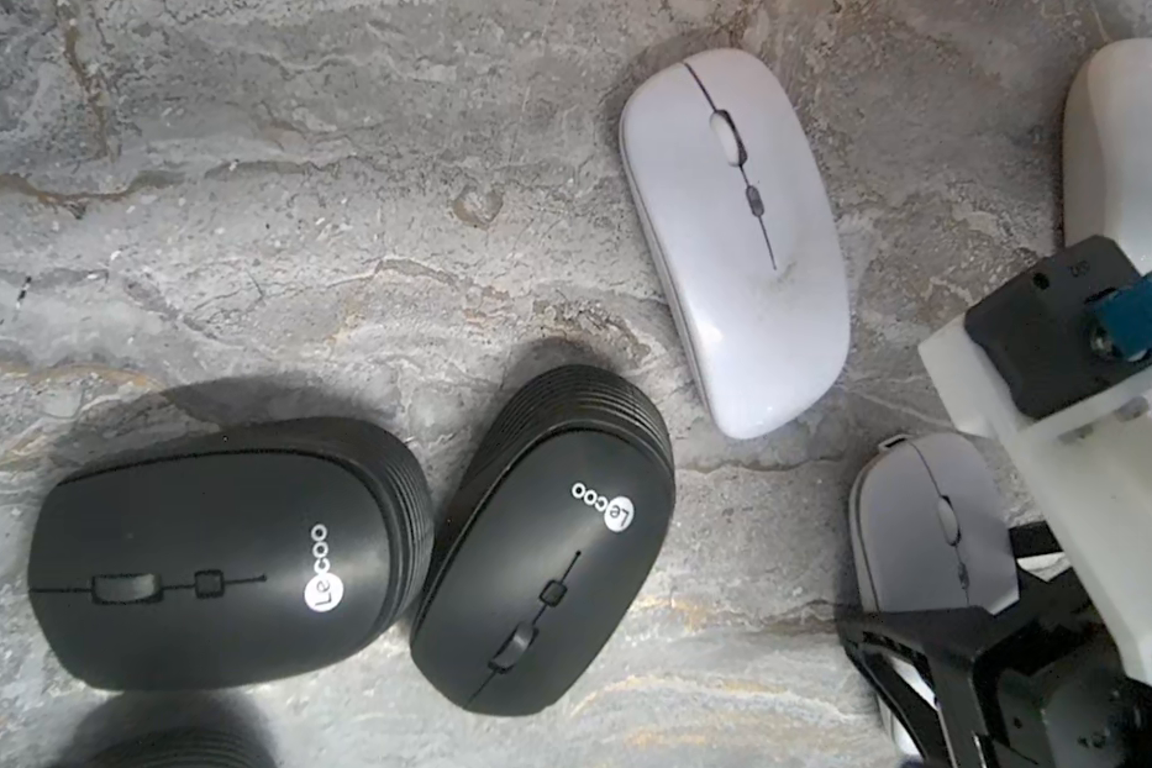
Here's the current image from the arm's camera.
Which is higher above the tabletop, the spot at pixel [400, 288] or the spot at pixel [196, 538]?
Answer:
The spot at pixel [196, 538].
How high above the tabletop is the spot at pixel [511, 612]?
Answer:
~1.0 inches.
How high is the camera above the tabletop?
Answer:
~9.0 inches.
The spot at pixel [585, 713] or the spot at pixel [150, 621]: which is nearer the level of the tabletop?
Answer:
The spot at pixel [585, 713].
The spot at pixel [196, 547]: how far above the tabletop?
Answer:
~1.1 inches.
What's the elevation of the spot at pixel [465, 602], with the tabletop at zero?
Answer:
~0.9 inches.
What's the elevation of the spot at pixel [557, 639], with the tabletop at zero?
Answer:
~1.0 inches.
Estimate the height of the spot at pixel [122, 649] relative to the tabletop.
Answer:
~0.9 inches.
